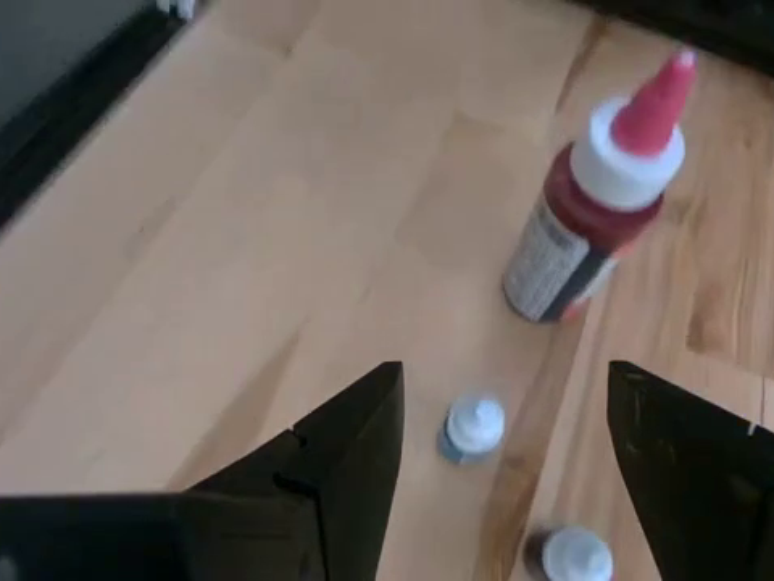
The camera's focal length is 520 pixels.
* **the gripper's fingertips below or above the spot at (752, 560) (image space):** above
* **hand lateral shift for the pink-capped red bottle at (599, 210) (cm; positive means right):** +3
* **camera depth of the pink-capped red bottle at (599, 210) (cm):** 14
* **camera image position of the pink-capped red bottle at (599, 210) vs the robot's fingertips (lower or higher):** higher
